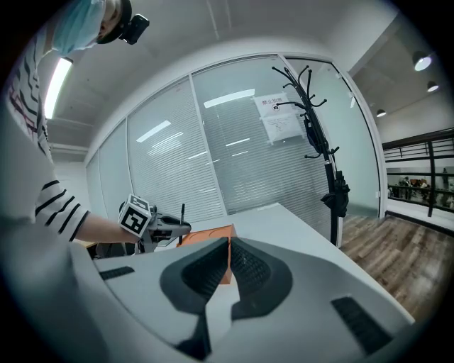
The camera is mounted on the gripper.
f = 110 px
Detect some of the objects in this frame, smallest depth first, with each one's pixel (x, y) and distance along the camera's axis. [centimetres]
orange box: [228, 231], 44.7 cm
white paper sign: [280, 122], 82.1 cm

